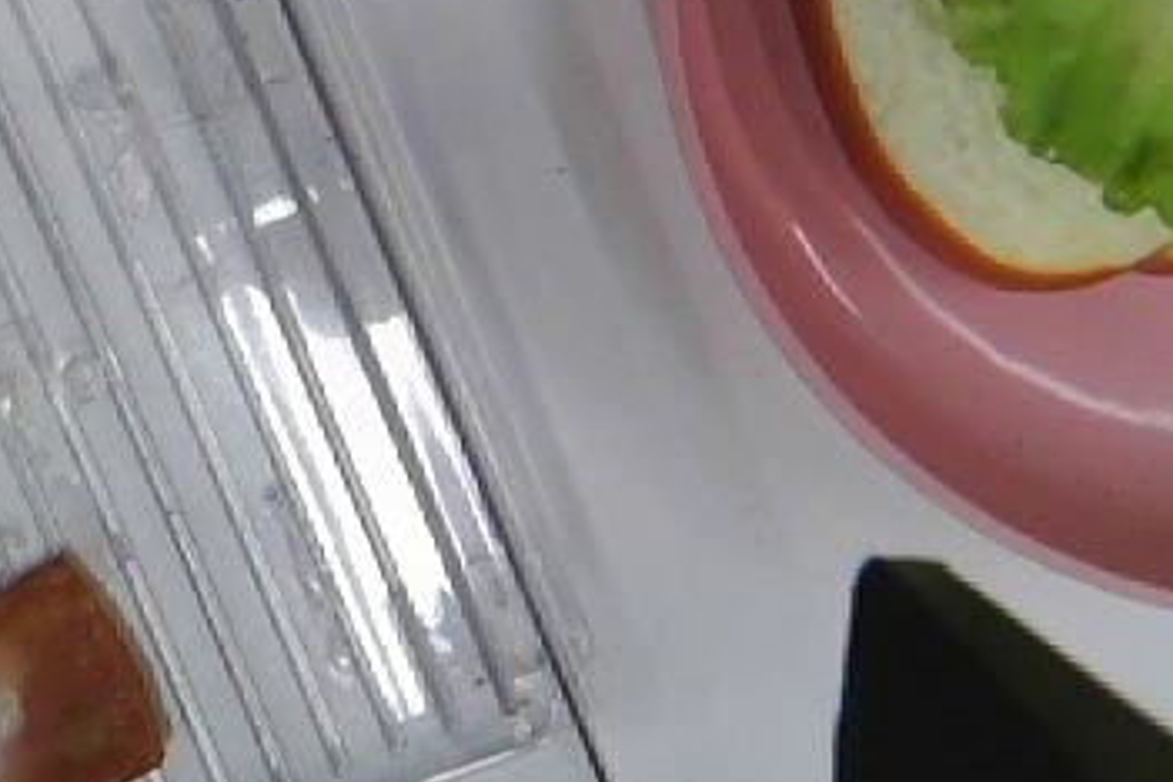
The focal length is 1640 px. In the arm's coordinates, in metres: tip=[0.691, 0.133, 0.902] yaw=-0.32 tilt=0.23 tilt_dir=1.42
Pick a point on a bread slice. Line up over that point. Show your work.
Bread slice: pixel (917, 108)
Spot straight below the gripper: (419, 296)
Gap right in the image: about 0.078 m
Gap up in the image: about 0.035 m
Image right, in the arm's axes = (cos(yaw), sin(yaw)) = (cos(-0.32), sin(-0.32)) = (0.949, -0.315)
Image up, in the arm's axes = (-sin(yaw), cos(yaw)) = (0.315, 0.949)
Move = gap right * image right + gap up * image up = 0.078 * (0.949, -0.315) + 0.035 * (0.315, 0.949) = (0.085, 0.009) m
Goal = tip + move = (0.691, 0.133) + (0.085, 0.009) = (0.776, 0.142) m
Length of the move = sqrt(0.085^2 + 0.009^2) = 0.085 m
Lined up before the move (within 0.02 m)? 0.085 >= 0.02, so no
